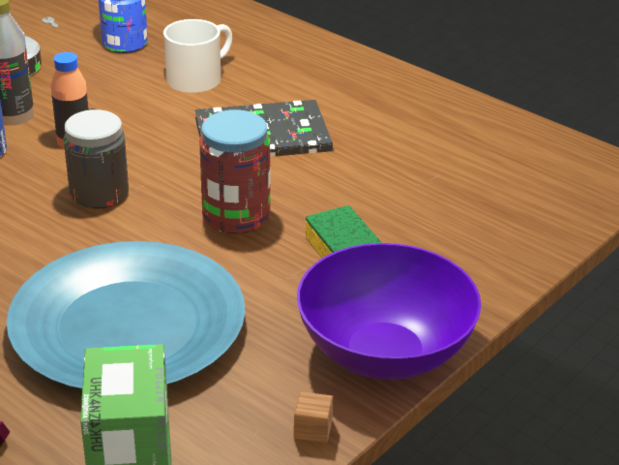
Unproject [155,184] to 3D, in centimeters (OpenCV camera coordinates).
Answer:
(-20.0, -6.2, 168.6)

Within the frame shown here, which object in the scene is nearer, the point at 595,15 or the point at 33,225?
the point at 33,225

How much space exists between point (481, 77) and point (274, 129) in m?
1.91

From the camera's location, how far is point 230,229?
1589mm

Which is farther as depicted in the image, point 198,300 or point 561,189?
point 561,189

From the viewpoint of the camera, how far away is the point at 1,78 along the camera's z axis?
1.76m

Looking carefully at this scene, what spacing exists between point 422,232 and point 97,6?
30.85 inches

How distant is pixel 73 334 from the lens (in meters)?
1.43

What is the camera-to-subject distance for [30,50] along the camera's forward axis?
1.90m

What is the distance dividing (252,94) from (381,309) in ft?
1.73

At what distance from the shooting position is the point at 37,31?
2.03 m

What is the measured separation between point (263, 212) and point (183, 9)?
62.5 centimetres

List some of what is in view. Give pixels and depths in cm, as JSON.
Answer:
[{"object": "mug", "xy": [194, 54], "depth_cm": 184.7}, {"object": "plate", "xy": [126, 308], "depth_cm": 147.2}]

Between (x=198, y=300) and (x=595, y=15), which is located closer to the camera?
(x=198, y=300)

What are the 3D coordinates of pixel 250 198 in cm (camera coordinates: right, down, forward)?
(-7.2, -4.1, 156.7)

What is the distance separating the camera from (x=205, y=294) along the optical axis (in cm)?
148.6

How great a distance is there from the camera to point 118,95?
73.70 inches

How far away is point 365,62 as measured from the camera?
196.5 cm
